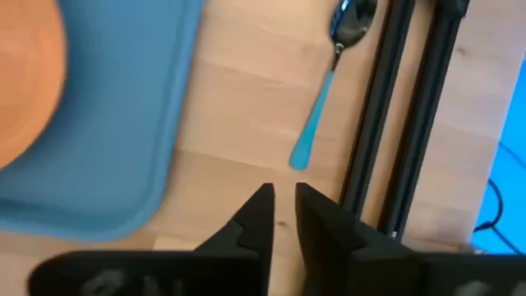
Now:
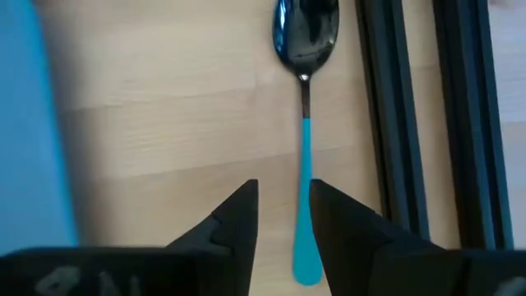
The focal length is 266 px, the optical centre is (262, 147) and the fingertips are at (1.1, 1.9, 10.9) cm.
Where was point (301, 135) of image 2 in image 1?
[324, 81]
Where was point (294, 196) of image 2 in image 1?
[304, 120]
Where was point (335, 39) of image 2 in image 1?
[367, 30]
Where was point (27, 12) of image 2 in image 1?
out of view
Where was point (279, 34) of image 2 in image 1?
[337, 15]
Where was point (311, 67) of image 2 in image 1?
[346, 44]
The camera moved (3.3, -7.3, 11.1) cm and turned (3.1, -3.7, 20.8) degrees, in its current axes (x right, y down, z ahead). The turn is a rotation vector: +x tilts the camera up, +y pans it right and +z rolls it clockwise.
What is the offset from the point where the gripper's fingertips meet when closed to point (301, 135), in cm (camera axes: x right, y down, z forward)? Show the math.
Same point in image 1: (324, 81)
Lens distortion: small
Corrected for the turn = (324, 81) rotated by (-3.1, 3.7, -20.8) degrees = (316, 74)
Parallax in y = 74 - 135 = -61 px
Pixels from centre = 74 - 147 = -73 px
Depth = (focal length * move down - pixels from centre * move ahead) / parallax = (266 * (-7.3) - (-73) * 11.1) / (-61) = (-1941.8 - (-810.3)) / (-61) = -1131.5 / (-61) = 18.5 cm
Right of the camera = (x - centre x) * depth / focal length = (301 - 262) * 18.5 / 266 = 2.7 cm
Down from the camera = (y - centre y) * depth / focal length = (135 - 147) * 18.5 / 266 = -0.8 cm
Offset = (right, down, depth) - fingertips = (2.7, -0.8, 18.5) - (1.1, 1.9, 10.9) = (1.6, -2.7, 7.6) cm
Is that point where the fingertips would close? no
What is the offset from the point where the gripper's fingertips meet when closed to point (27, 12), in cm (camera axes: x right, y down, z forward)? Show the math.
Same point in image 1: out of view, so can't triangulate
Estimated depth ≈ 15.2 cm
Right of the camera ≈ -13.6 cm
Down from the camera ≈ -7.8 cm
Offset = (right, down, depth) - fingertips = (-13.6, -7.8, 15.2) - (1.1, 1.9, 10.9) = (-14.7, -9.7, 4.3) cm
Is that point where the fingertips would close? no
